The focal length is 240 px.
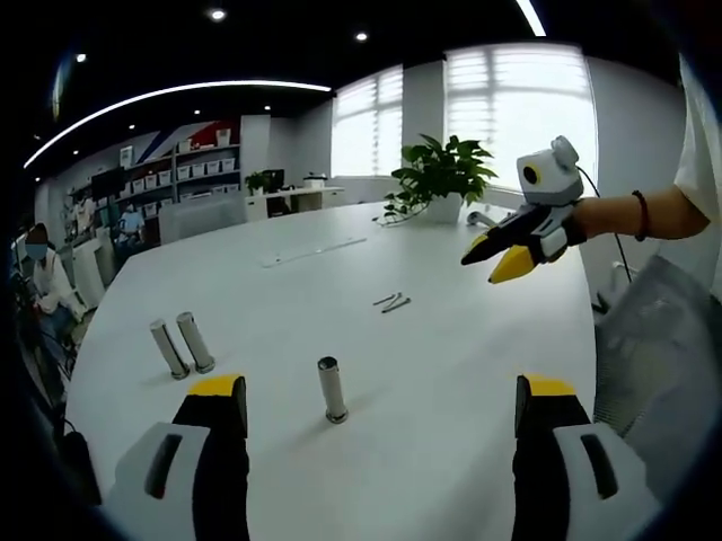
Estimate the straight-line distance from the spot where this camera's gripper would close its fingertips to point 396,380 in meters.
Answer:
0.104

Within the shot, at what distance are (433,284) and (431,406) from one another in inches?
9.75

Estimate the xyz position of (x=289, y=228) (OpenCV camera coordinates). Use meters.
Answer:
(-0.315, -0.169, 0.806)

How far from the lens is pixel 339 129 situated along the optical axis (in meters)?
3.780

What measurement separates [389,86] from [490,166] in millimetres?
2021

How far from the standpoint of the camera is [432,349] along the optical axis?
250mm

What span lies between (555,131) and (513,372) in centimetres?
257.2

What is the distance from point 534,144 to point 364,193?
2606 mm

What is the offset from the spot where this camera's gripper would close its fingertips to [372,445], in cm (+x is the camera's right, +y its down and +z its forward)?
(-0.7, 6.9, 3.0)

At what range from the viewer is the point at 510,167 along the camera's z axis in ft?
6.678

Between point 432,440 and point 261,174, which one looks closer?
point 432,440

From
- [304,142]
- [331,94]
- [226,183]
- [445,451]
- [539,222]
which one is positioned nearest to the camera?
[445,451]

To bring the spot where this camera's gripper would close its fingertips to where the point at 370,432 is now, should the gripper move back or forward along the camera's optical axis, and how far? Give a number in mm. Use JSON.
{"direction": "forward", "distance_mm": 41}

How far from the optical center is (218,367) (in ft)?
0.658

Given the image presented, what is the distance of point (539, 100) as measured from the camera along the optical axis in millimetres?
1497

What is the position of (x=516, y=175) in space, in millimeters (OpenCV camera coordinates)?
(1439, -1037, 2020)

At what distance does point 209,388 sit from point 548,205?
1.108ft

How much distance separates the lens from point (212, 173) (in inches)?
148.28

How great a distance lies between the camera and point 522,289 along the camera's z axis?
15.35 inches

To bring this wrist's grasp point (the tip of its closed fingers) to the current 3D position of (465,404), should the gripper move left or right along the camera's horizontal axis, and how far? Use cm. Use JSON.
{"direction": "right", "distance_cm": 7.4}

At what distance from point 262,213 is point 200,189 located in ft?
8.721

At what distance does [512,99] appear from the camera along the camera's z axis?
1.705 meters

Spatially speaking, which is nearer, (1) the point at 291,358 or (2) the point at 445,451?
(2) the point at 445,451

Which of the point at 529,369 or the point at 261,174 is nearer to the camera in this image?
the point at 529,369

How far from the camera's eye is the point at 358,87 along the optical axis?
317.2cm

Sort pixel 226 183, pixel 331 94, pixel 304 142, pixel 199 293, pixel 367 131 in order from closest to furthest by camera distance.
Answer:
1. pixel 199 293
2. pixel 367 131
3. pixel 331 94
4. pixel 226 183
5. pixel 304 142

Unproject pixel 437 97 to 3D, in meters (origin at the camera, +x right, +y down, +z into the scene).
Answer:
(0.734, -2.184, 2.272)
